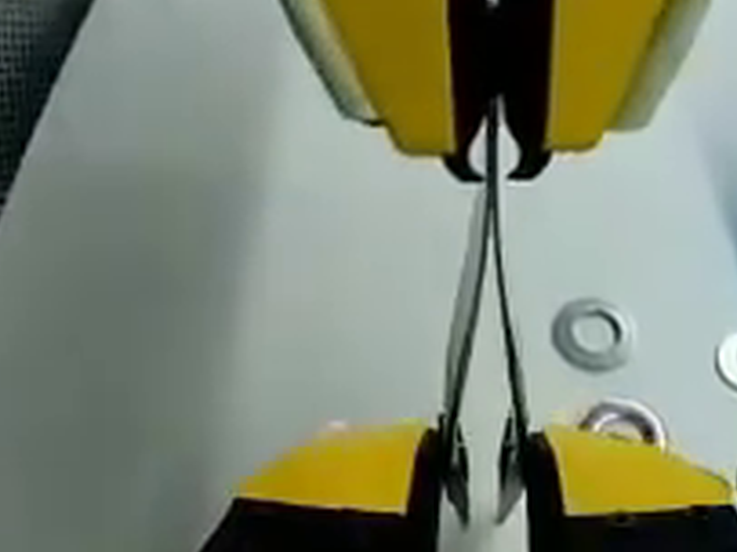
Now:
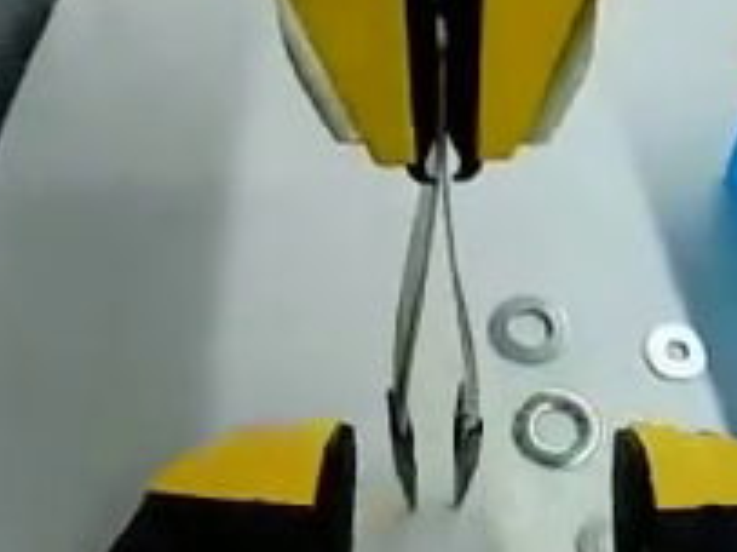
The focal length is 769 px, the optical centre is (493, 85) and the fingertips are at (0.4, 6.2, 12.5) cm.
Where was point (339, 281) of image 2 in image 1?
[388, 280]
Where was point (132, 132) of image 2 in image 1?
[179, 111]
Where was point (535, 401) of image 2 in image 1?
[599, 410]
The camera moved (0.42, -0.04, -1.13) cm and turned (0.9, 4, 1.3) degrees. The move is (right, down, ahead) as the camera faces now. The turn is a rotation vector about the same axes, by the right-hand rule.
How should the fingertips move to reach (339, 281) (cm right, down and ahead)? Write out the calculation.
In image 1: (388, 280)
Lens distortion: too large to triangulate
Estimated depth ≈ 18.8 cm
Right of the camera ≈ -3.9 cm
Down from the camera ≈ 5.0 cm
From the fingertips = (right, down, depth) - fingertips = (-3.9, 5.0, 18.8) - (0.4, 6.2, 12.5) = (-4.3, -1.2, 6.3) cm
Between the fingers? no
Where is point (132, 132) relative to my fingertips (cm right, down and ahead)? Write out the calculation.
In image 1: (179, 111)
Lens distortion: too large to triangulate
Estimated depth ≈ 21.8 cm
Right of the camera ≈ -11.1 cm
Down from the camera ≈ 1.4 cm
From the fingertips = (right, down, depth) - fingertips = (-11.1, 1.4, 21.8) - (0.4, 6.2, 12.5) = (-11.5, -4.8, 9.3) cm
Between the fingers? no
